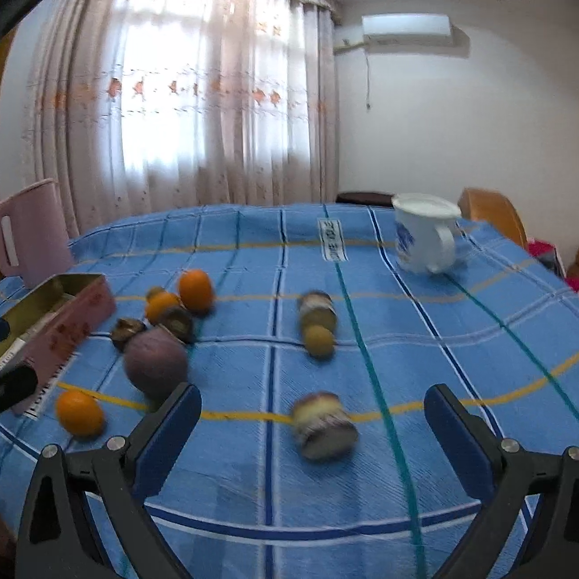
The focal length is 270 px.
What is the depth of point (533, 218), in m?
1.677
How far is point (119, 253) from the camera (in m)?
0.436
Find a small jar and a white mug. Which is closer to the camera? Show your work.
Small jar: at (316, 310), depth ≈ 23.3 cm
White mug: at (423, 218), depth ≈ 31.3 cm
Compare the depths: 23.3 < 31.3
Closer: small jar
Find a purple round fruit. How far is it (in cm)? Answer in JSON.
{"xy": [156, 358], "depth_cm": 15.6}
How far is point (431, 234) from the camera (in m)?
0.322
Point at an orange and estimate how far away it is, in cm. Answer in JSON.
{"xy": [195, 288], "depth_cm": 26.0}
